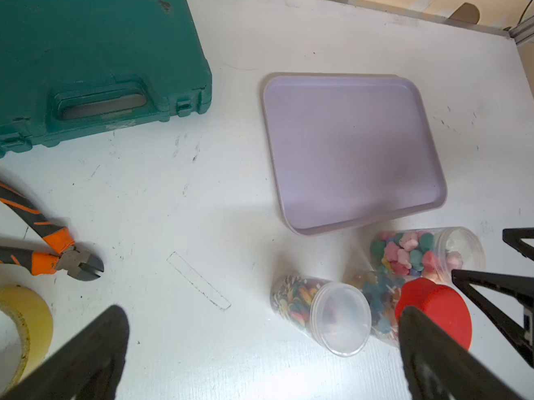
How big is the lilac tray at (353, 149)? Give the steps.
Physical size ≈ 22.4 cm
Edges: (339, 75), (368, 223)
Apparent size = √((368 − 339)² + (223 − 75)²) = 151 px
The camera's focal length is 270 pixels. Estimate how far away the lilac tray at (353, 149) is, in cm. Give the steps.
Distance = focal length × physical size ÷ apparent size = 270 × 22.4 ÷ 151 = 40.1 cm
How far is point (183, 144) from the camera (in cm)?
34.5
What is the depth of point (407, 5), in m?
0.57
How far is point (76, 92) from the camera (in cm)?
27.9
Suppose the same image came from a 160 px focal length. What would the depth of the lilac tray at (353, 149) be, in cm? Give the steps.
Distance = focal length × physical size ÷ apparent size = 160 × 22.4 ÷ 151 = 23.7 cm
